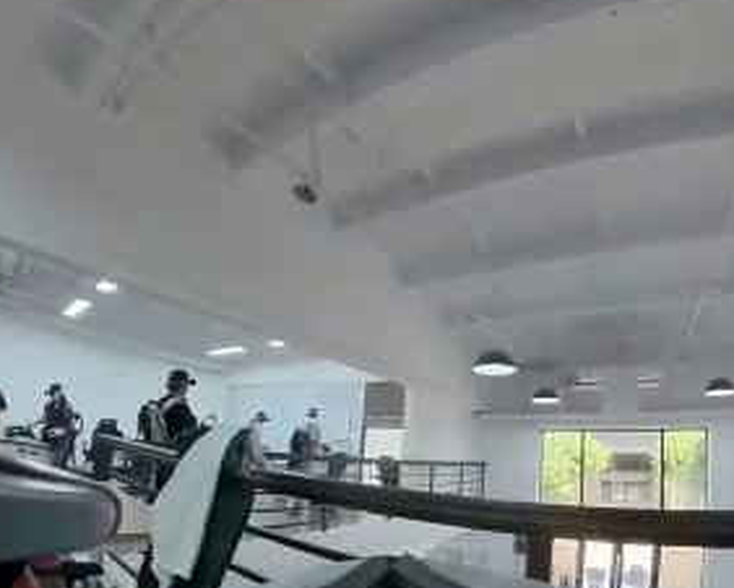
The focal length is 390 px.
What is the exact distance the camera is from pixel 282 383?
22.814 ft

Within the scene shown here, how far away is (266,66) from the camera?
275.2 cm

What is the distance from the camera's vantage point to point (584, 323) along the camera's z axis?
559.4cm

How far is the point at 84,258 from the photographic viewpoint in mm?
2648

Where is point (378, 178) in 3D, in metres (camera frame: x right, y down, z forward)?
(0.111, -1.168, 3.963)

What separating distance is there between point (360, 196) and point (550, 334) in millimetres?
3877

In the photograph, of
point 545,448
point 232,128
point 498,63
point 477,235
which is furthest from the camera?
point 545,448

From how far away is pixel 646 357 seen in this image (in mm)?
5471

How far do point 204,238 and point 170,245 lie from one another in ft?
1.08

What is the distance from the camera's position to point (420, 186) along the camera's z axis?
12.839 feet

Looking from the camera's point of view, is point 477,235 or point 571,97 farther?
point 477,235

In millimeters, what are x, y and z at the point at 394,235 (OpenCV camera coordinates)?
(331, -724, 4859)

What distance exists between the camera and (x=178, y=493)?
0.99 meters

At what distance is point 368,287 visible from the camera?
5120 millimetres

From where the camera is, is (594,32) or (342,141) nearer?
(594,32)

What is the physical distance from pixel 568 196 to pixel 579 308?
2.04 m

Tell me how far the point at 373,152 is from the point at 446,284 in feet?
8.43

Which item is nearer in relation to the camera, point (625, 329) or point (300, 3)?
point (300, 3)

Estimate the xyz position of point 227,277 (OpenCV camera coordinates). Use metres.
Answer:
(-1.302, -0.178, 3.634)

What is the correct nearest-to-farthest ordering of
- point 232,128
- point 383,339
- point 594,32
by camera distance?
point 594,32 → point 232,128 → point 383,339

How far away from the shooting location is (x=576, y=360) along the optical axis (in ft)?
19.78

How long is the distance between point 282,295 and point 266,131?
1.62m

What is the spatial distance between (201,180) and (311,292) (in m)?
1.64
